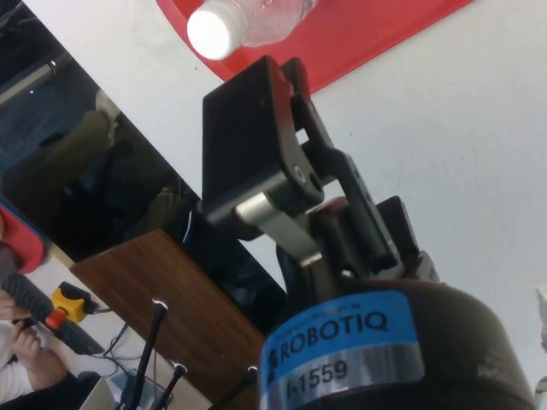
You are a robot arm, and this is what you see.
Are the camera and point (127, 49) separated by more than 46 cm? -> Yes.
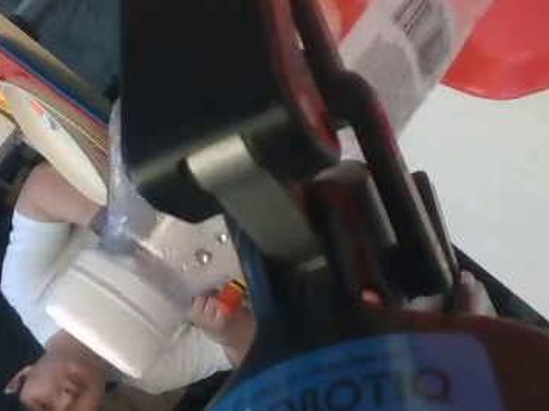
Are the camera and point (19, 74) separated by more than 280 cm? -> No.
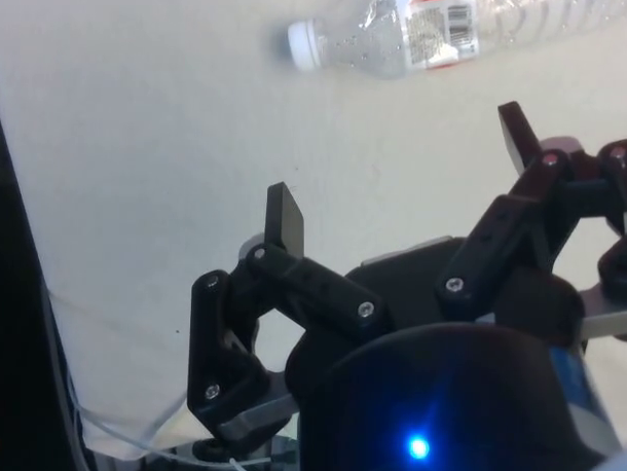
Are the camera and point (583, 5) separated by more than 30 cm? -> Yes.
